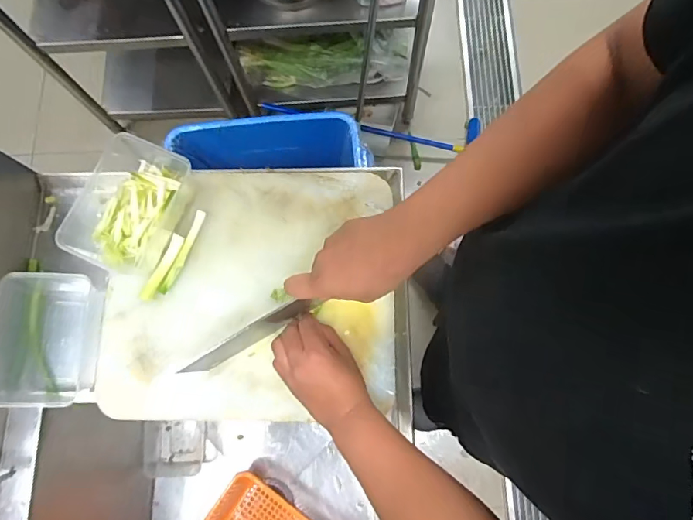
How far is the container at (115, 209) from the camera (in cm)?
61.8
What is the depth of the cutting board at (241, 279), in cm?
61.3
